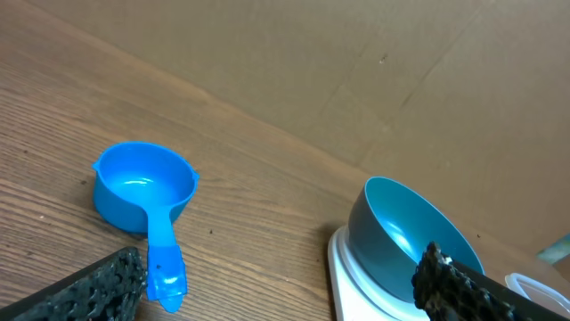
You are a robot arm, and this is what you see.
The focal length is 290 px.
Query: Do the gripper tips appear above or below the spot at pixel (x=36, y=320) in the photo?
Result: above
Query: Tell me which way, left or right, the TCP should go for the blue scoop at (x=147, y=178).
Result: left
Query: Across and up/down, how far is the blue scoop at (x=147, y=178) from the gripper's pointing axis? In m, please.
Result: left: 0.145 m; down: 0.078 m
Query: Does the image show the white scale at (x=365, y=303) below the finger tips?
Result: yes
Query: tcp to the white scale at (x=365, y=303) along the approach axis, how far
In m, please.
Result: ~0.142 m
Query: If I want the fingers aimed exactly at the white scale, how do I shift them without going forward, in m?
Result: right: 0.087 m; down: 0.204 m
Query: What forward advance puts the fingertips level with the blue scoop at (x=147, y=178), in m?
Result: ~0.192 m
